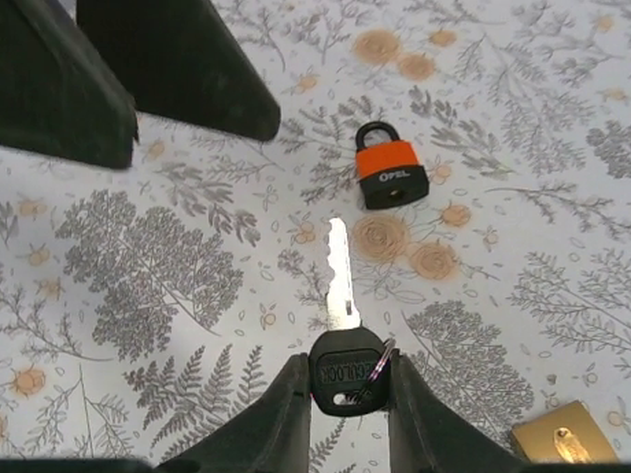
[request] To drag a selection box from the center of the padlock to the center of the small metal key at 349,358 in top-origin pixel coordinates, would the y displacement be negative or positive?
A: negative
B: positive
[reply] B
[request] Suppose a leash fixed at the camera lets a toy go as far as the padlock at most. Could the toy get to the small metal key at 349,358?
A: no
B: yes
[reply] B
